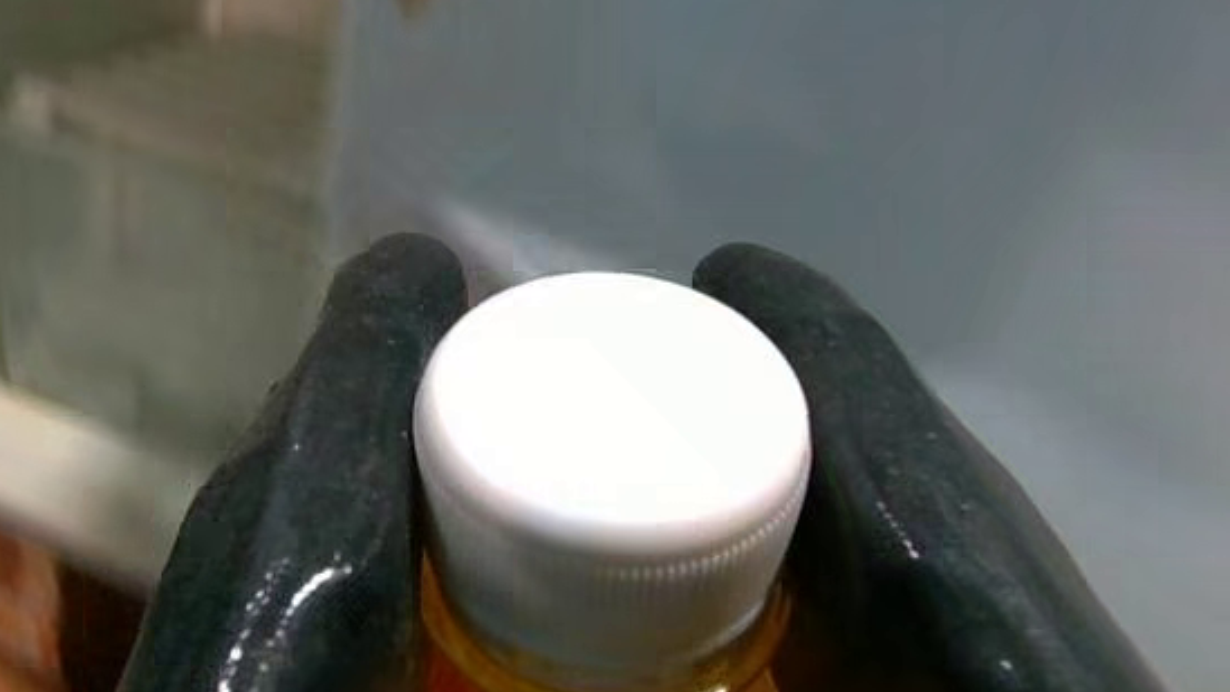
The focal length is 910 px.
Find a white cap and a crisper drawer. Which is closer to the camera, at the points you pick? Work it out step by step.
White cap: pixel (610, 424), depth ≈ 6.3 cm
Crisper drawer: pixel (157, 278), depth ≈ 59.8 cm
Compare the depths: 6.3 < 59.8
Answer: white cap
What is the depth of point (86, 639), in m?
0.694
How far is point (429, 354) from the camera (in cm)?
7.3
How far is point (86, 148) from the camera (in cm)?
57.4
